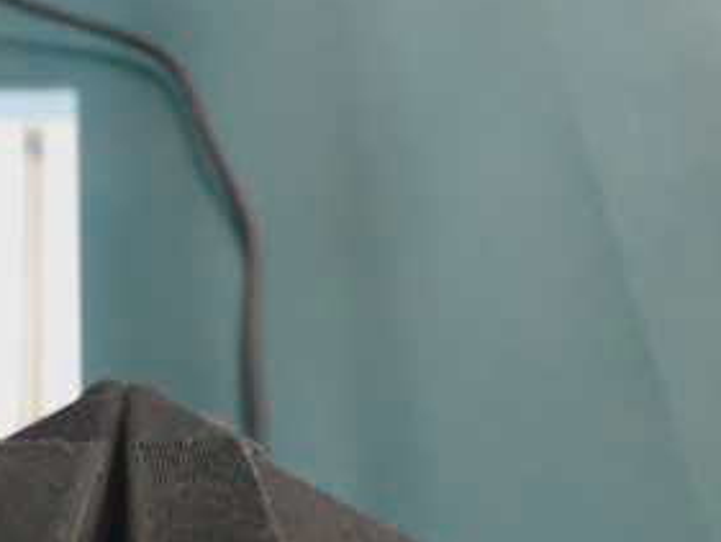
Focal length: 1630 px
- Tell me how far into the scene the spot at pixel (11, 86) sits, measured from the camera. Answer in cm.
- 63cm
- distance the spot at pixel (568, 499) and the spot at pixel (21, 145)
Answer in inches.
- 19in
